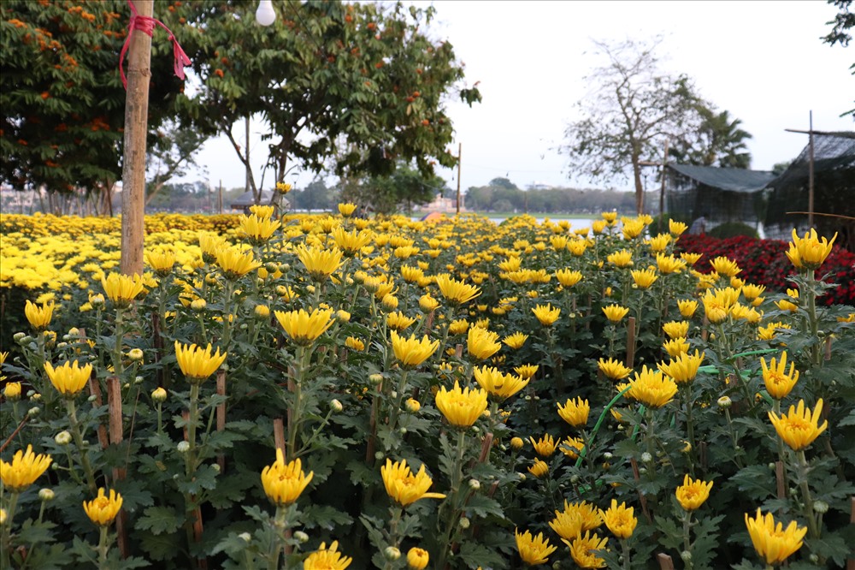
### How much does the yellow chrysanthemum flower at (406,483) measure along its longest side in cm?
Roughly 6.9 cm.

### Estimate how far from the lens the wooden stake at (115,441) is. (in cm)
Roughly 91.2 cm.

